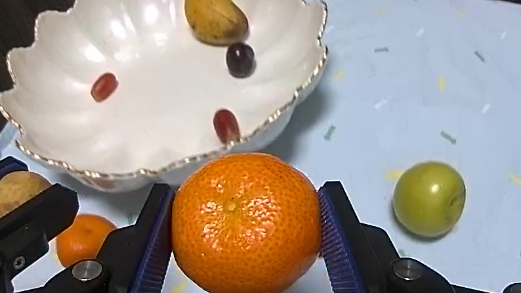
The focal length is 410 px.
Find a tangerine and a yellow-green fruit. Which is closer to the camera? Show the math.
Tangerine: at (245, 216), depth ≈ 9.9 cm
Yellow-green fruit: at (430, 190), depth ≈ 21.8 cm
Compare the depths: 9.9 < 21.8
Closer: tangerine
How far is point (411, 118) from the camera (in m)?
0.312
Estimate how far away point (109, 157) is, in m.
0.309
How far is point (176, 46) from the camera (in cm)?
41.4
